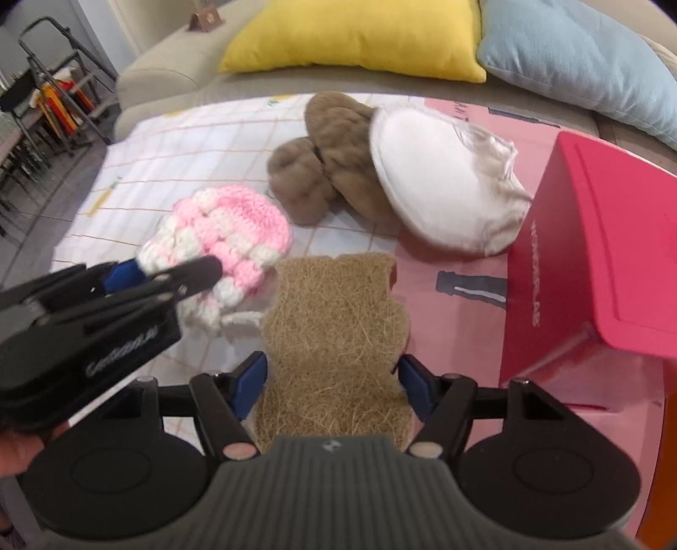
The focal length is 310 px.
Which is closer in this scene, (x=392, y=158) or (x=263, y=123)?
(x=392, y=158)

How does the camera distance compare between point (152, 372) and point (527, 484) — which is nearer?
point (527, 484)

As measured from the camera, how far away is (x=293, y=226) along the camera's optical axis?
0.876ft

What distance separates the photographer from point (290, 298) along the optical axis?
5.78 inches

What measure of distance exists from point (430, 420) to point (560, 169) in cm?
13.4

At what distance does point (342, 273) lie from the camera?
148 millimetres

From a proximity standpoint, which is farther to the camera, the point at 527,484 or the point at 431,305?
the point at 431,305

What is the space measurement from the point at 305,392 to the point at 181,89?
2.276ft

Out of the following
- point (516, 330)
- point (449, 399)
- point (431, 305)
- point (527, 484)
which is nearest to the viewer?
point (527, 484)

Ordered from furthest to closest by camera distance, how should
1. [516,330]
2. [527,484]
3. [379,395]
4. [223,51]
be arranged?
[223,51]
[516,330]
[379,395]
[527,484]

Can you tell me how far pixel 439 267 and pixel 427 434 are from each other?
17.9 cm

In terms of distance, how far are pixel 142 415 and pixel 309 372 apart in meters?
0.077

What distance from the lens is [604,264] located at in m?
0.085

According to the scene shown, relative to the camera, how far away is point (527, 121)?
0.294m

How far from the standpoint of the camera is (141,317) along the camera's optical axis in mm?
104

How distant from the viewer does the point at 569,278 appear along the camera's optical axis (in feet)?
0.344

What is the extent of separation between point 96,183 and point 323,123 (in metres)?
0.448

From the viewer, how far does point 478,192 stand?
225mm

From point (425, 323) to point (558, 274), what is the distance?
0.105 metres

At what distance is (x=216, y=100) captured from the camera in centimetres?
46.9

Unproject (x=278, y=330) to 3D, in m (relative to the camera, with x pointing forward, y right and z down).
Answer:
(0.140, -0.026, 0.020)

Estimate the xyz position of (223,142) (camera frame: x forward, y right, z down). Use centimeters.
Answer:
(35.2, -14.0, -17.9)

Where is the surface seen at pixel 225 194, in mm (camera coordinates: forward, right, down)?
(189, -70, -58)
